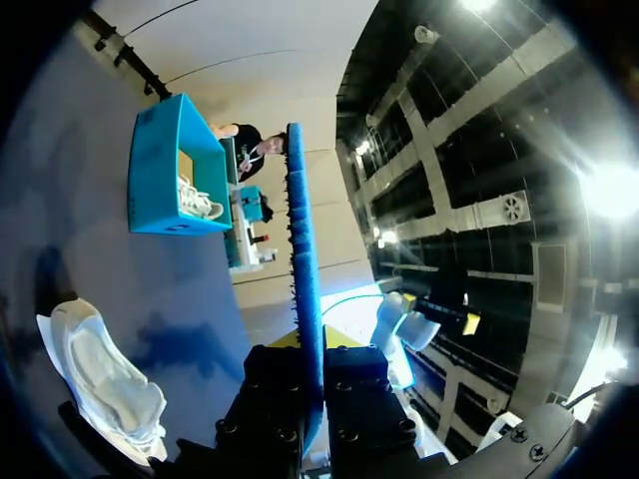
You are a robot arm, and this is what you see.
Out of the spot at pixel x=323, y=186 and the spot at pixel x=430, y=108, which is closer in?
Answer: spot at pixel x=323, y=186
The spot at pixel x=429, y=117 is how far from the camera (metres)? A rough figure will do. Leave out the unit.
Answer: 3.3
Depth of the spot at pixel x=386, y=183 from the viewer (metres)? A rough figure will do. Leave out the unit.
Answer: 5.2
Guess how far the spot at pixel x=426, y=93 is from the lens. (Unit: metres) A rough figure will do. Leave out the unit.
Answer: 3.1
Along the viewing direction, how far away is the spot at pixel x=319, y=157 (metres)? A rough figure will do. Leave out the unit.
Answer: 2.7
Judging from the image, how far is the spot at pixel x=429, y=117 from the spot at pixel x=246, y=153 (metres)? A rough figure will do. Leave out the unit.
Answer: 3.8
